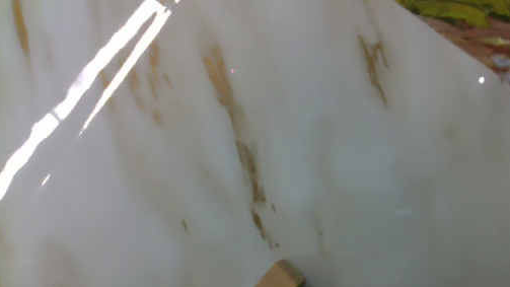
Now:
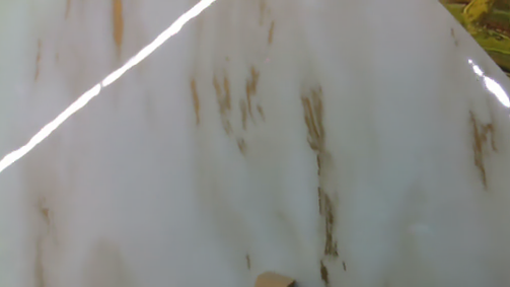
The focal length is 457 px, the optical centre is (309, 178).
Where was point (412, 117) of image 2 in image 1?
[307, 53]
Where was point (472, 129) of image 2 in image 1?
[363, 51]
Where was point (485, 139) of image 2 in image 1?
[376, 58]
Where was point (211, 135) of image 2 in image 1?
[126, 114]
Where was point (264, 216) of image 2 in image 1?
[190, 179]
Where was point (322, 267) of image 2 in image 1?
[254, 214]
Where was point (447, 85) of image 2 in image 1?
[333, 16]
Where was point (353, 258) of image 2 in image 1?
[280, 198]
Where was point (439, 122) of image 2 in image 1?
[332, 52]
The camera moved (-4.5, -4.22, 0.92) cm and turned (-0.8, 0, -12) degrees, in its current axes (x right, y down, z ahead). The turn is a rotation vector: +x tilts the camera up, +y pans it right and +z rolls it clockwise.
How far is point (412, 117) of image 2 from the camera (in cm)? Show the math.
In image 1: (307, 53)
Lens distortion: small
Without the rotation = (307, 53) rotated by (0.8, 0, 12) degrees = (334, 48)
Disparity in x = 334 - 412 = -78 px
Pixels from centre = 334 - 309 = 25 px
Depth = (focal length · move right - pixels from centre · move ahead) / disparity = (457 · (-4.5) - 25 · 0.92) / (-78) = (-2056.5 - 23) / (-78) = -2079.5 / (-78) = 26.7 cm
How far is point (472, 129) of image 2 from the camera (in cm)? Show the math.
In image 1: (363, 51)
Lens distortion: small
Without the rotation = (363, 51) rotated by (0.8, 0, 12) degrees = (389, 58)
Disparity in x = 389 - 472 = -83 px
Pixels from centre = 389 - 309 = 80 px
Depth = (focal length · move right - pixels from centre · move ahead) / disparity = (457 · (-4.5) - 80 · 0.92) / (-83) = (-2056.5 - 73.6) / (-83) = -2130.1 / (-83) = 25.7 cm
